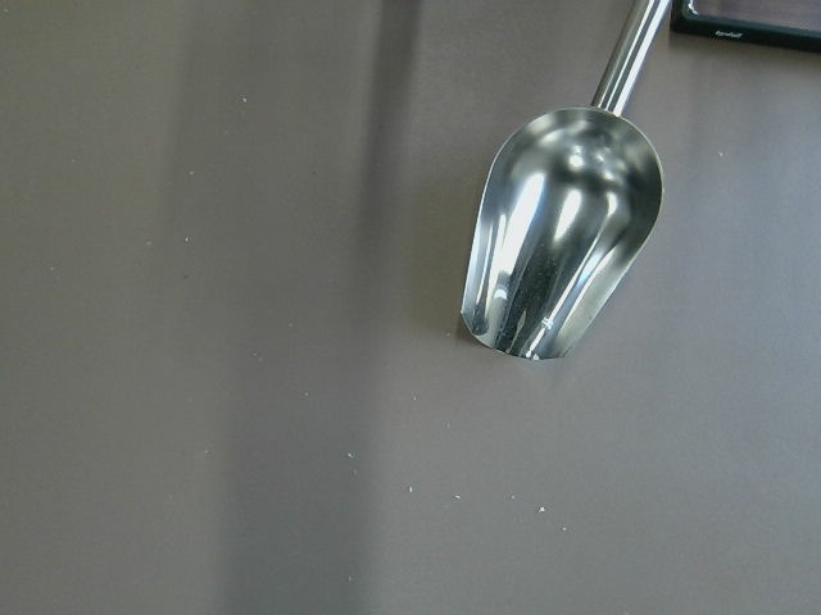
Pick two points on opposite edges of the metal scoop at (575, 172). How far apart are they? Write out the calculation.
True span ≈ 9.5 cm
Endpoints: (500, 148), (661, 201)
Apparent span = sqrt((661 - 500)^2 + (201 - 148)^2) = 169 px
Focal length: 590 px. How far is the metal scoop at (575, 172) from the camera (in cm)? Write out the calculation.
Depth = focal length * true span / apparent span = 590 * 9.5 / 169 = 33.2 cm
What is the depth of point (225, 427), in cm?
37.1
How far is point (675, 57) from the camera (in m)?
0.373
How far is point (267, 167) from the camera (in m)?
0.376
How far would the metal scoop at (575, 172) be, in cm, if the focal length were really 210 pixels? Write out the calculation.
Depth = focal length * true span / apparent span = 210 * 9.5 / 169 = 11.8 cm
